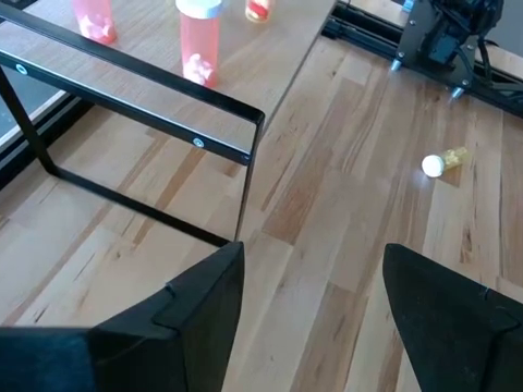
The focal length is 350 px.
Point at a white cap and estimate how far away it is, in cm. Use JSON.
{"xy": [433, 162], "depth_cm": 44.0}
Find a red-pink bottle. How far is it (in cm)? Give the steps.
Position in the image: (203, 52)
Endpoints: (181, 43), (218, 43)
Apparent size = 218 - 181 = 37 px
Real size ≈ 2.3 cm
Depth = focal length * real size / apparent size = 350 * 2.3 / 37 = 21.8 cm
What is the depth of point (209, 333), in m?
0.071
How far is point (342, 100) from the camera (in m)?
0.492
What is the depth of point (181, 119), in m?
0.229
